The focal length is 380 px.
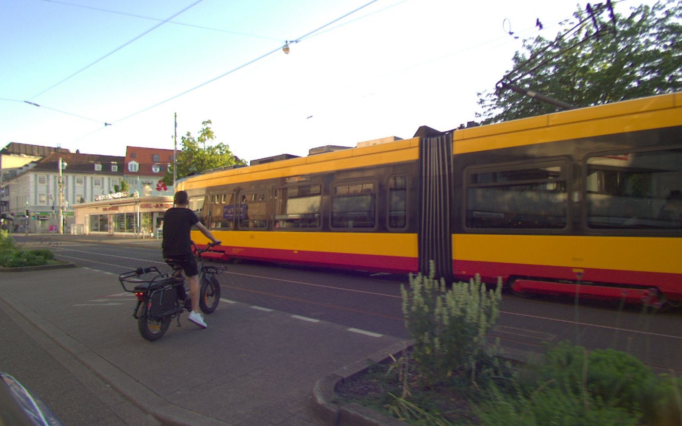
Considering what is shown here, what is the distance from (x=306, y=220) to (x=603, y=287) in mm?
7553

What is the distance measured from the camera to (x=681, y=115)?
5548 millimetres

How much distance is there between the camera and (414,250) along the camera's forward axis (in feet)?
27.0

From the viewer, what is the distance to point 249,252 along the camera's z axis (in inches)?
476

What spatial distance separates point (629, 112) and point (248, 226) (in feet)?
31.9

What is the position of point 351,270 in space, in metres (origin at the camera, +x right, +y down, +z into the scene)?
(0.31, 1.64, 11.04)

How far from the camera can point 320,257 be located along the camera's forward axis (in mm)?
10044

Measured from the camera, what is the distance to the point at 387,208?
1036 centimetres

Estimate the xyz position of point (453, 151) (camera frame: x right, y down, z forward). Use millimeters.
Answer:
(2325, -1231, 7831)

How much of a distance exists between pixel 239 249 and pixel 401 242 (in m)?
6.18

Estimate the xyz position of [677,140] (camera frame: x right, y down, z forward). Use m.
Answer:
(4.84, -1.01, 5.54)

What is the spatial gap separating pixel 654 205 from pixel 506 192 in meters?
3.20

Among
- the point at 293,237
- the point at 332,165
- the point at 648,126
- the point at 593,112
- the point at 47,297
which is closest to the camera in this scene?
the point at 648,126

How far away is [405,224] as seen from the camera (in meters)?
8.32

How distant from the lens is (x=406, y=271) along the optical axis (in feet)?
27.6

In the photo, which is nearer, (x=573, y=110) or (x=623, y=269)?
(x=623, y=269)

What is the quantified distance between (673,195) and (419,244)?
425cm

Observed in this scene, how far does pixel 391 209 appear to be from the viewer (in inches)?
406

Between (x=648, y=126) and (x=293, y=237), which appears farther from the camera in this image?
(x=293, y=237)

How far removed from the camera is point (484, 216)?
724cm

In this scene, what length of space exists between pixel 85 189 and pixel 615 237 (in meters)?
85.8

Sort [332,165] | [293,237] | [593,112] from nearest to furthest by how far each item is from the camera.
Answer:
[593,112], [332,165], [293,237]

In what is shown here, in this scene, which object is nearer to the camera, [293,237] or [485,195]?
[485,195]
